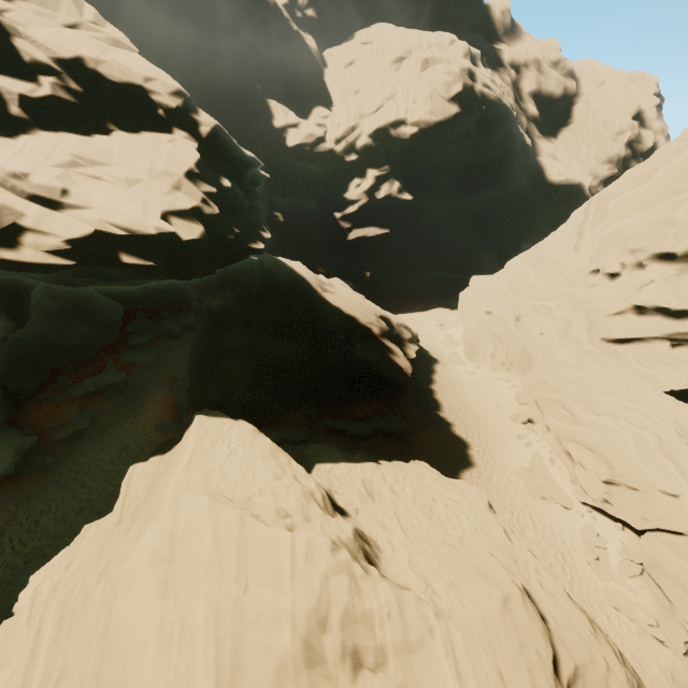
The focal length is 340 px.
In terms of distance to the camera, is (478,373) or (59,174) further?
(478,373)

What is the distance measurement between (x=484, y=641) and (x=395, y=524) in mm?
4071

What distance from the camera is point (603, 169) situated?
243ft

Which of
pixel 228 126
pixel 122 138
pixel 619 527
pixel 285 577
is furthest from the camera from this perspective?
pixel 228 126

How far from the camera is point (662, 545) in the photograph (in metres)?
17.1

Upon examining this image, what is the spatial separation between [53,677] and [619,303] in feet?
117

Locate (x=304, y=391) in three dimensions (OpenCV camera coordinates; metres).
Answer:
(-2.97, 3.63, 26.08)

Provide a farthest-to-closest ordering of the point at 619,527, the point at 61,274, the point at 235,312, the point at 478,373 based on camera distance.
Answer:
1. the point at 478,373
2. the point at 235,312
3. the point at 619,527
4. the point at 61,274

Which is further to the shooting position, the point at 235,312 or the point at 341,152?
the point at 341,152

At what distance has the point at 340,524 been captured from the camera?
9.88 m

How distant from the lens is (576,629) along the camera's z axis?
32.1ft

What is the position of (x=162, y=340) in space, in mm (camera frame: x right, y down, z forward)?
(-19466, -404, 36969)

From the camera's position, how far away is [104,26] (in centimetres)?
1511

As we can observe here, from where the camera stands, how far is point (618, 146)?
75062 mm

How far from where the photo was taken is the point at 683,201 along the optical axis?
76.9 feet

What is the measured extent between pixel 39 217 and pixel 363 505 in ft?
46.9

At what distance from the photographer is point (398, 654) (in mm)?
7719

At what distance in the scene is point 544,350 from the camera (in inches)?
1201

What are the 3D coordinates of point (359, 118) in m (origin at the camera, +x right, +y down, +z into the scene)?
(2.35, -33.94, 51.84)

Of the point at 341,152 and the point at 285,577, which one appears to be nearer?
the point at 285,577

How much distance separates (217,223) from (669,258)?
29.7 metres

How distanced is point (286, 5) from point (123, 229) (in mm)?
64222

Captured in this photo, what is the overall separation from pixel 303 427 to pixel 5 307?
1740 centimetres
